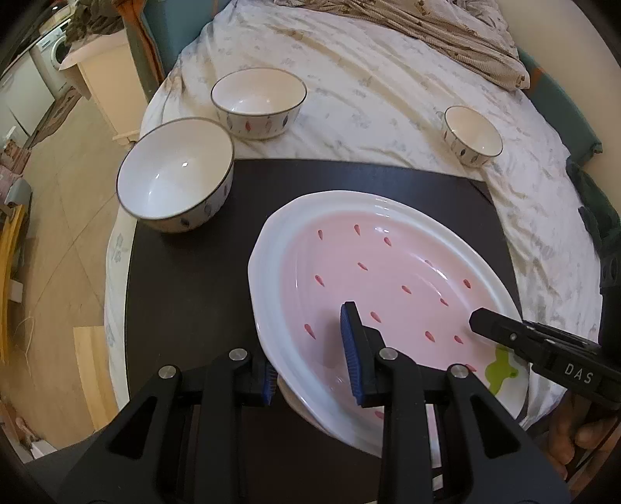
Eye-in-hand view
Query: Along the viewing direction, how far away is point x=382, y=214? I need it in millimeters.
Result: 150 millimeters
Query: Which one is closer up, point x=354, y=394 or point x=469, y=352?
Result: point x=354, y=394
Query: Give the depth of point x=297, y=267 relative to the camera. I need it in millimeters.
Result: 119 millimeters
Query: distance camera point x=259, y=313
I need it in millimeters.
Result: 91 millimeters
